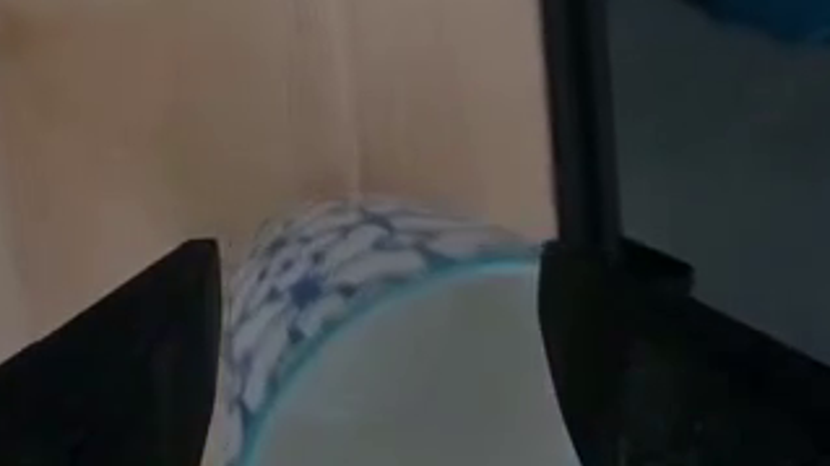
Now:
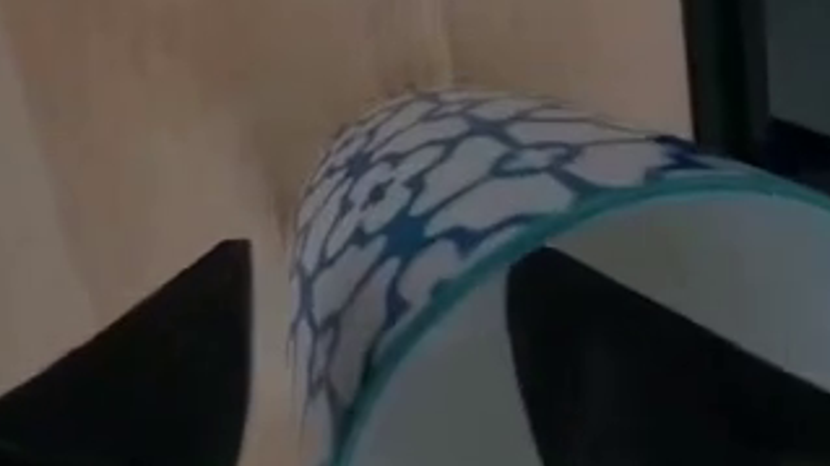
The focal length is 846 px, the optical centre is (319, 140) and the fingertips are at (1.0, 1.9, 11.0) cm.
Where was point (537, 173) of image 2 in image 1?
[404, 248]
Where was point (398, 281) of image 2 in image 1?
[299, 328]
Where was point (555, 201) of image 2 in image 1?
[412, 267]
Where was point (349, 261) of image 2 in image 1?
[263, 313]
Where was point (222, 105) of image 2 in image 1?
[162, 189]
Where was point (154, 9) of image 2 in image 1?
[115, 108]
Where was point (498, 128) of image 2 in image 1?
[383, 219]
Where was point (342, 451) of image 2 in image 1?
[246, 456]
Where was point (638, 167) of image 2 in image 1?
[475, 245]
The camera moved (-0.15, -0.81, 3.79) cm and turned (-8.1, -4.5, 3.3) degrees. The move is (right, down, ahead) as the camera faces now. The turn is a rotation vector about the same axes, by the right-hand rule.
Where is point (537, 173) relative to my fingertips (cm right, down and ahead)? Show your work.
Match in image 1: (404, 248)
Lens distortion: small
Without the rotation = (404, 248) rotated by (8.1, 4.5, -3.3) degrees = (474, 121)
Disparity in x = 474 - 537 = -63 px
Pixels from centre = 474 - 319 = 155 px
Depth = (focal length * move right - pixels from centre * move ahead) / disparity = (846 * (-0.15) - 155 * 3.79) / (-63) = (-126.9 - 587.45) / (-63) = -714.35 / (-63) = 11.3 cm
Right of the camera = (x - centre x) * depth / focal length = (537 - 319) * 11.3 / 846 = 2.9 cm
Down from the camera = (y - centre y) * depth / focal length = (173 - 140) * 11.3 / 846 = 0.4 cm
From the fingertips = (right, down, depth) - fingertips = (2.9, 0.4, 11.3) - (1.0, 1.9, 11.0) = (1.9, -1.5, 0.3) cm
Between the fingers? maybe
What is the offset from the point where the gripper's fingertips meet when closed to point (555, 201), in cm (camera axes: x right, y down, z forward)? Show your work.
Match in image 1: (412, 267)
Lens distortion: small
Without the rotation = (412, 267) rotated by (8.1, 4.5, -3.3) degrees = (482, 140)
Disparity in x = 482 - 555 = -73 px
Pixels from centre = 482 - 319 = 163 px
Depth = (focal length * move right - pixels from centre * move ahead) / disparity = (846 * (-0.15) - 163 * 3.79) / (-73) = (-126.9 - 617.77) / (-73) = -744.67 / (-73) = 10.2 cm
Right of the camera = (x - centre x) * depth / focal length = (555 - 319) * 10.2 / 846 = 2.8 cm
Down from the camera = (y - centre y) * depth / focal length = (201 - 140) * 10.2 / 846 = 0.7 cm
From the fingertips = (right, down, depth) - fingertips = (2.8, 0.7, 10.2) - (1.0, 1.9, 11.0) = (1.8, -1.2, -0.8) cm
Between the fingers? maybe
